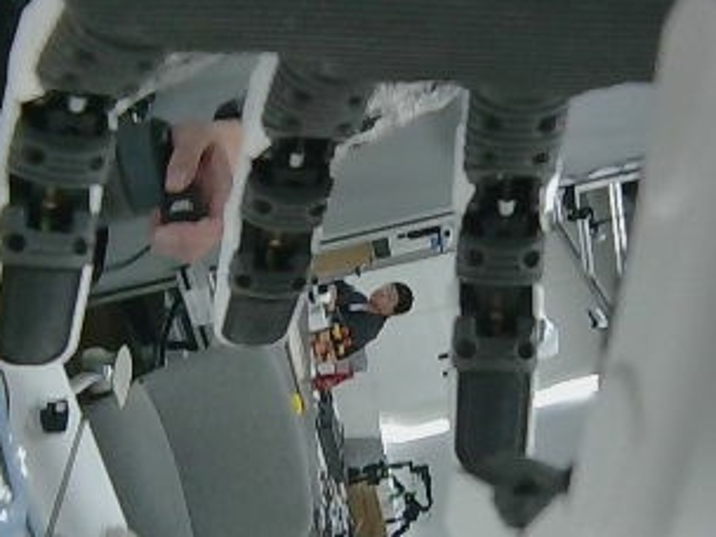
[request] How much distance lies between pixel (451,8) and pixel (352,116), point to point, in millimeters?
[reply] My estimate is 126mm.
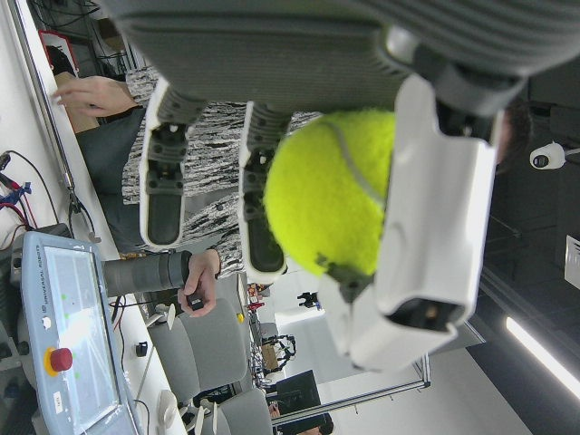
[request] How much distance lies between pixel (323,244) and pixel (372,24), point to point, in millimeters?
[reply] My estimate is 43mm.
